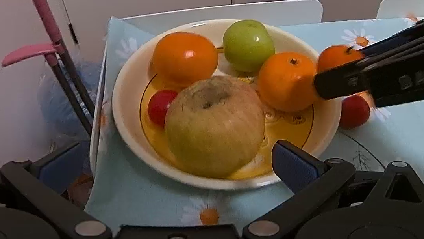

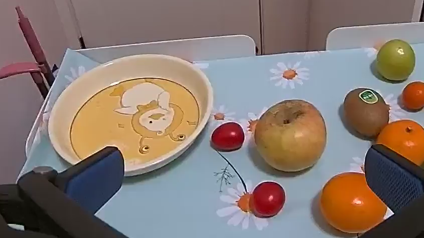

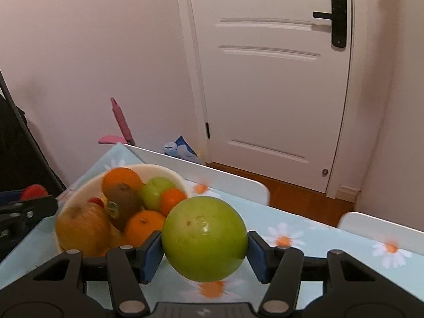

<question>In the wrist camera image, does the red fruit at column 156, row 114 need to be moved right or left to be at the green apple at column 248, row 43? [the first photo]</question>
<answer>right</answer>
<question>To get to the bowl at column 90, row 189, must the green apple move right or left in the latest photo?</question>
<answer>left</answer>
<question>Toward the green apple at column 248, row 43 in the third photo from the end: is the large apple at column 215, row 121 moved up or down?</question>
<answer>up</answer>
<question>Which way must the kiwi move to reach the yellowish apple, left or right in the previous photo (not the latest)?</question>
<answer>left</answer>
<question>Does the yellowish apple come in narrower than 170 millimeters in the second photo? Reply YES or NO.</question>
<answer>YES</answer>
